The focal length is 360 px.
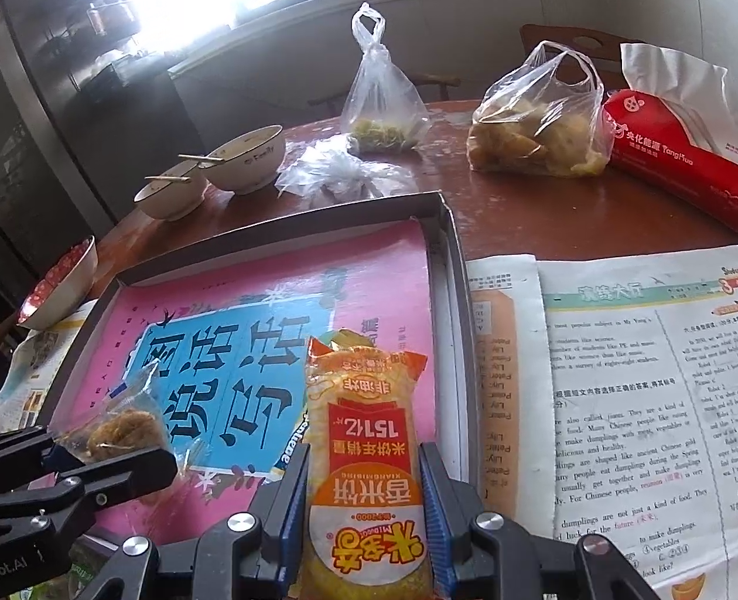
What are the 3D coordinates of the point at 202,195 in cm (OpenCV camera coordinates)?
(-23.1, -15.5, 45.9)

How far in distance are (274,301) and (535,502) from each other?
0.190 metres

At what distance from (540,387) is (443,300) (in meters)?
0.067

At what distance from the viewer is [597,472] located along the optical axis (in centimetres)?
11.9

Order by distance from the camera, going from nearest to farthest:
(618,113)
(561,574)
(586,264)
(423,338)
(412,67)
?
(561,574) → (423,338) → (586,264) → (618,113) → (412,67)

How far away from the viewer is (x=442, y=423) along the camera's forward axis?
148 mm

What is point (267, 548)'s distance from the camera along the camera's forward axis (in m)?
0.065

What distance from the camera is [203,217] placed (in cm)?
42.0

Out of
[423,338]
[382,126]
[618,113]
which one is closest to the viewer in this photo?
[423,338]

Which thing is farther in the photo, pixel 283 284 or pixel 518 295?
pixel 283 284

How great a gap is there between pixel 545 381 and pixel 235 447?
0.514ft

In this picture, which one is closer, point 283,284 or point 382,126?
point 283,284

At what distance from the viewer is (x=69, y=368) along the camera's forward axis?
221mm

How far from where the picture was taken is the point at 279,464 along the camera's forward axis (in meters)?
0.149

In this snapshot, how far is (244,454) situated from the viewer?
6.14 inches

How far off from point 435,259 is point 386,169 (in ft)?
0.296

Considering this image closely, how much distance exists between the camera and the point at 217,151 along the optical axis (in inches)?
17.32

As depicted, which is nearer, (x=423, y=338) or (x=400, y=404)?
(x=400, y=404)

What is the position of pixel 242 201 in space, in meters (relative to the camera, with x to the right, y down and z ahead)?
(-0.155, -0.127, 0.416)

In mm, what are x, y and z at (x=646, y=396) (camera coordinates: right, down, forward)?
(139, 41, 136)

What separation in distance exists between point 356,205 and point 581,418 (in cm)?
18.6

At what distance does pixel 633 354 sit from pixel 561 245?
96 millimetres

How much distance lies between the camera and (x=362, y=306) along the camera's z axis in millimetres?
205
